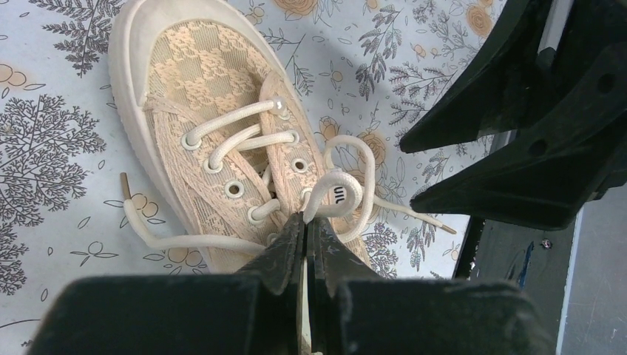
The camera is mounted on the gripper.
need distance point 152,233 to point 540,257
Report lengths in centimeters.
Approx. 34.0 centimeters.
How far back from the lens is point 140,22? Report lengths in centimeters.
Approx. 15.1 centimeters.
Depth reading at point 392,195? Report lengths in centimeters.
Approx. 25.5 centimeters.
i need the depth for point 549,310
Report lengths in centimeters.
Approx. 29.8 centimeters.
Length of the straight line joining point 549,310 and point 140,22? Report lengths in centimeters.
Approx. 39.3 centimeters.
